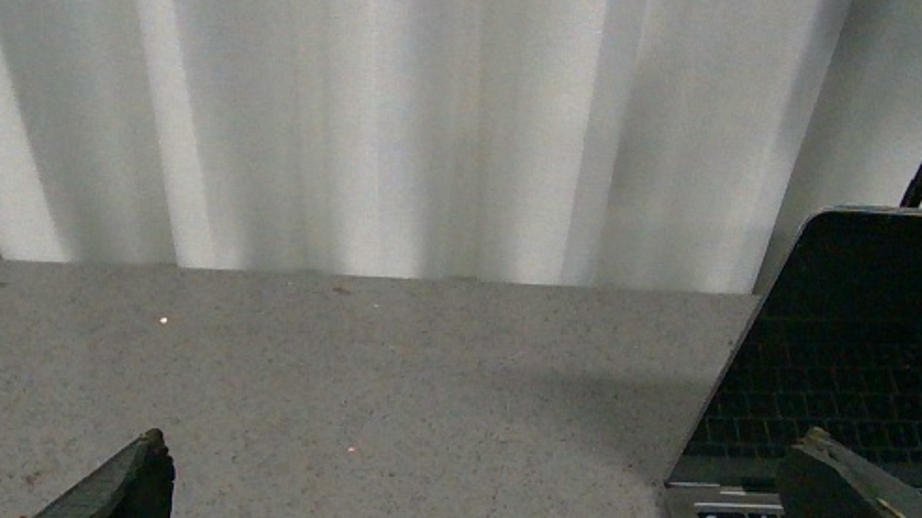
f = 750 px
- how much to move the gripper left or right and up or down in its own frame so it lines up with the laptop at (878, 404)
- Move the gripper 9.1 inches right and 6.5 inches down.
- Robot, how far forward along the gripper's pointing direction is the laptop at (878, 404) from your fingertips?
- Roughly 8.8 inches ahead of the tips.
